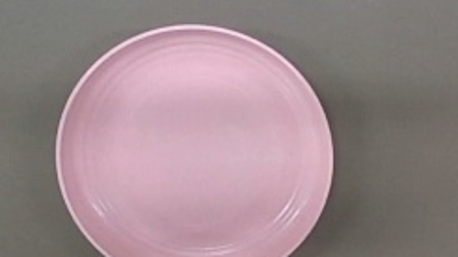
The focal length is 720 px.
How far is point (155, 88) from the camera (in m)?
0.529
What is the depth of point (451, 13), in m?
0.529
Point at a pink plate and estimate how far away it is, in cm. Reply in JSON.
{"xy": [194, 148], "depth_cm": 54.2}
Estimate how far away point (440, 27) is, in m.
0.531
